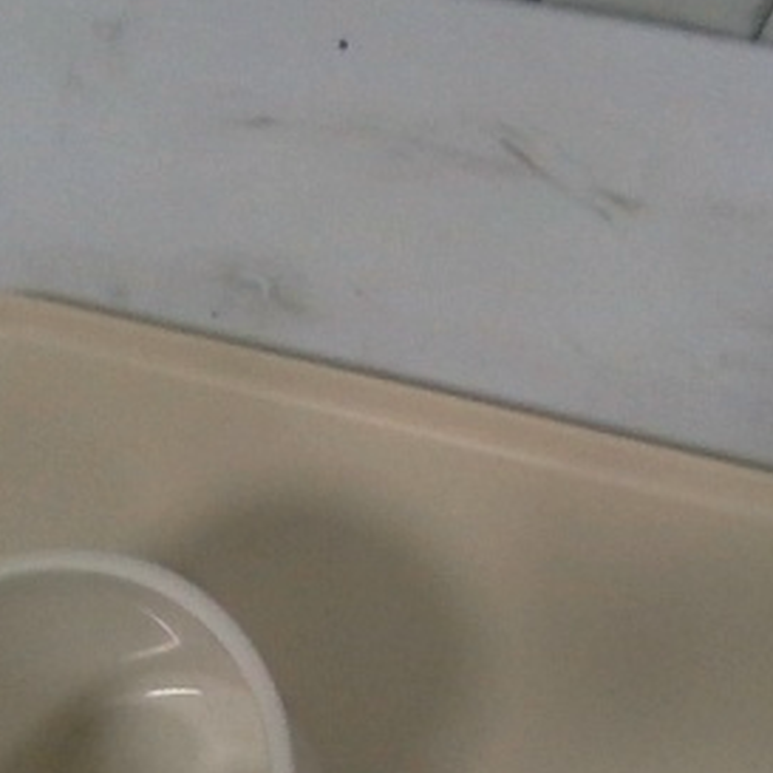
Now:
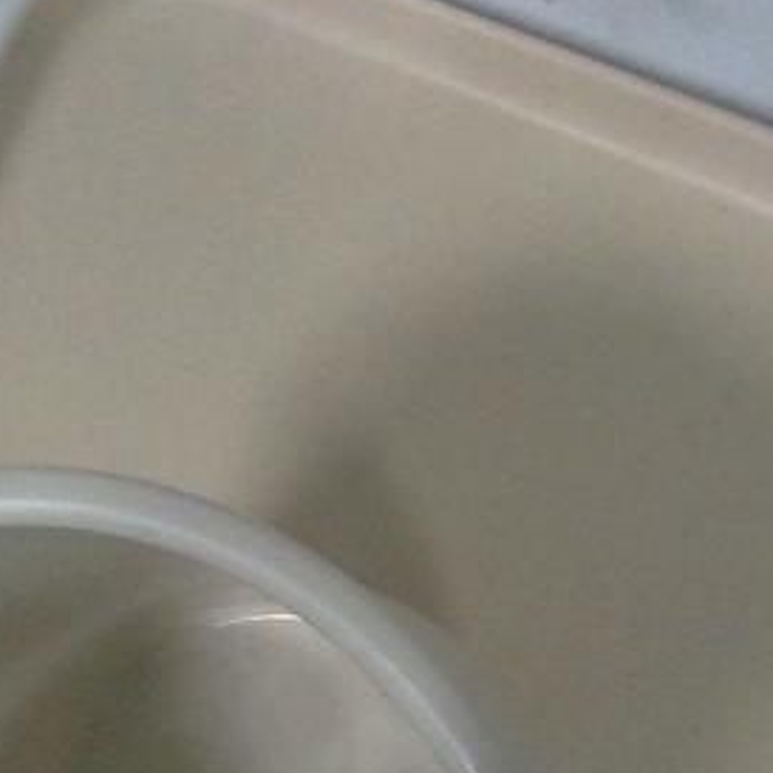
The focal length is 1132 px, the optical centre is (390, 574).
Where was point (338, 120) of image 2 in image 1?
[92, 398]
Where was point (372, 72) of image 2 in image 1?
[111, 368]
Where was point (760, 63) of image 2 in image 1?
[345, 338]
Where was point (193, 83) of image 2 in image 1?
out of view
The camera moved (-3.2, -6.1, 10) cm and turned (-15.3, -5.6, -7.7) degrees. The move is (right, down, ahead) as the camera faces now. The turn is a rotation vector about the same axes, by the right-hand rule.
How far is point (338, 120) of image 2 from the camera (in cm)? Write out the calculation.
Match in image 1: (92, 398)
Lens distortion: small
Corrected for the turn = (92, 398) rotated by (15.3, 5.6, 7.7) degrees = (237, 40)
Parallax in x = 237 − 338 = -101 px
Pixels from centre = 237 − 390 = -153 px
Depth = (focal length × move right − pixels from centre × move ahead) / parallax = (1132 × (-3.2) − (-153) × 10) / (-101) = (-3622.4 − (-1530)) / (-101) = -2092.4 / (-101) = 20.7 cm
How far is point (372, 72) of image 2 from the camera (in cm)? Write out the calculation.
Match in image 1: (111, 368)
Lens distortion: small
Corrected for the turn = (111, 368) rotated by (15.3, 5.6, 7.7) degrees = (259, 7)
Parallax in x = 259 − 372 = -113 px
Pixels from centre = 259 − 390 = -131 px
Depth = (focal length × move right − pixels from centre × move ahead) / parallax = (1132 × (-3.2) − (-131) × 10) / (-113) = (-3622.4 − (-1310)) / (-113) = -2312.4 / (-113) = 20.5 cm
